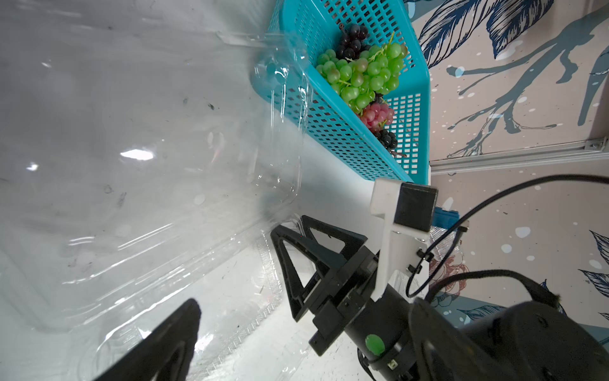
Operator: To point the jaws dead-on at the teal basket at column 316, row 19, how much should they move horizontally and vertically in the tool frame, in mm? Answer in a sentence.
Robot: The gripper should go 21 millimetres to the right and 157 millimetres up.
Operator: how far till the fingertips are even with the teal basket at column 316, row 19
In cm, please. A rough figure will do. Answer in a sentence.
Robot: The along-axis distance from the fingertips to the teal basket at column 316, row 19 works out to 36 centimetres.
